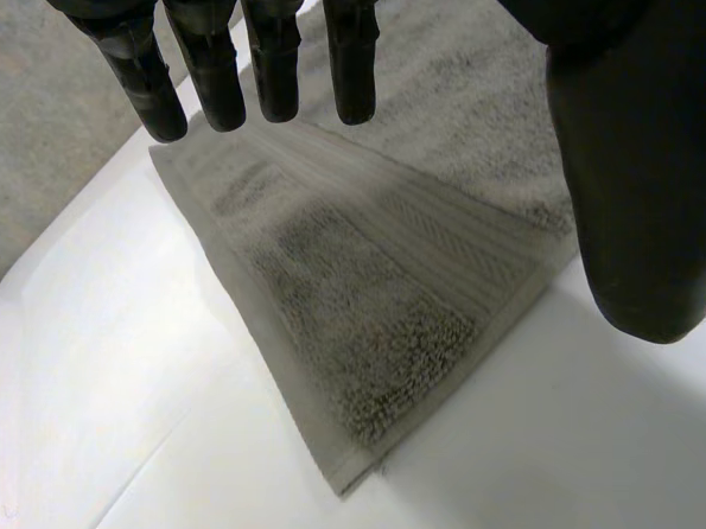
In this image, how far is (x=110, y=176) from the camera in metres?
0.585

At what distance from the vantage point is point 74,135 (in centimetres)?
61.0

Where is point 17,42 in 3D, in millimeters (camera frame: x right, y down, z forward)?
(-393, -261, 548)

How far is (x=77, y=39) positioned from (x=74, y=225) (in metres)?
0.235

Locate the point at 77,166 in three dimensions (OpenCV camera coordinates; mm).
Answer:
(-368, -131, 625)

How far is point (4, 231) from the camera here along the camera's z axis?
609 millimetres

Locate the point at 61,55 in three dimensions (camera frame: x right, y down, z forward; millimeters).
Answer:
(-358, -258, 572)

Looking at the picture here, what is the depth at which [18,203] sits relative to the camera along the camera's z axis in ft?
1.989

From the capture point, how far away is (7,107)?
0.565 m

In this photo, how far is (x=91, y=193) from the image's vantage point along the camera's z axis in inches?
23.37

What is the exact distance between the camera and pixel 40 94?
576mm

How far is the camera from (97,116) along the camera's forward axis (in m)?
0.616

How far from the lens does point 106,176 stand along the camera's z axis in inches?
23.50
